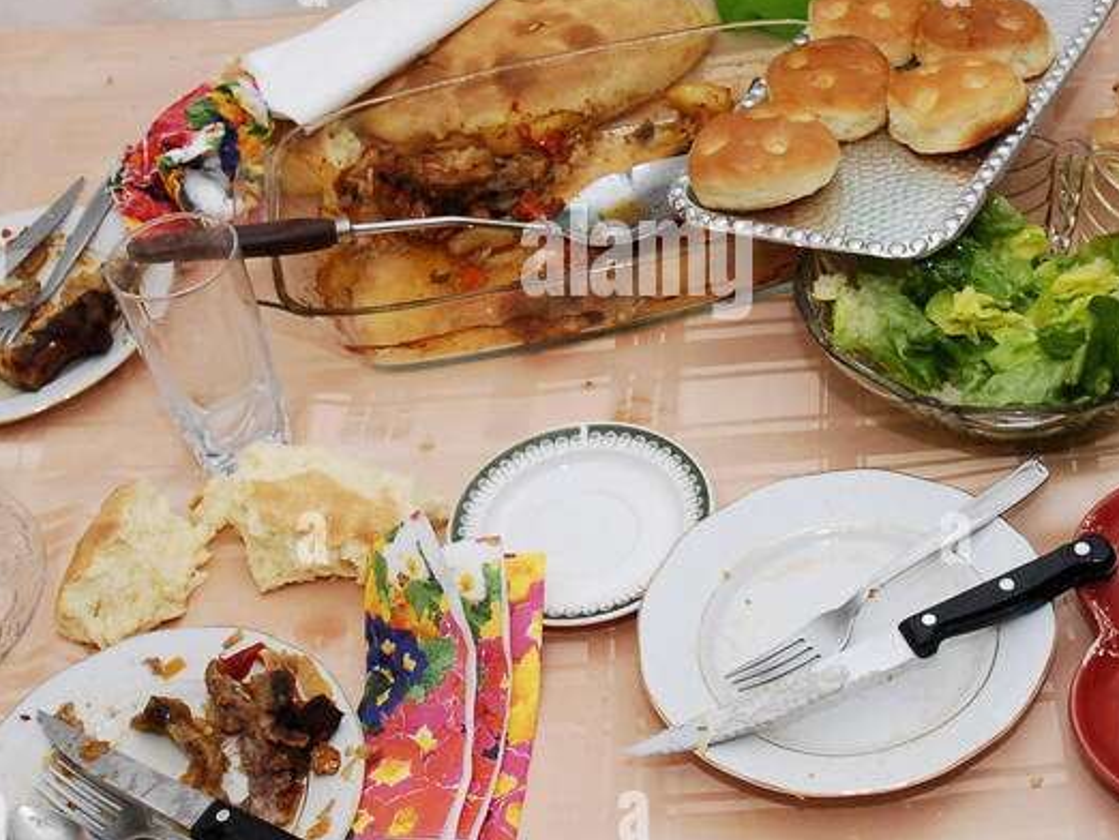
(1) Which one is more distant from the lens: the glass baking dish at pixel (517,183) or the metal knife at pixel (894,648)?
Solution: The glass baking dish.
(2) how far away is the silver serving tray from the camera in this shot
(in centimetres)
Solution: 110 centimeters.
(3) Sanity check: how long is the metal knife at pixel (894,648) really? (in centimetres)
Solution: 23 centimeters.
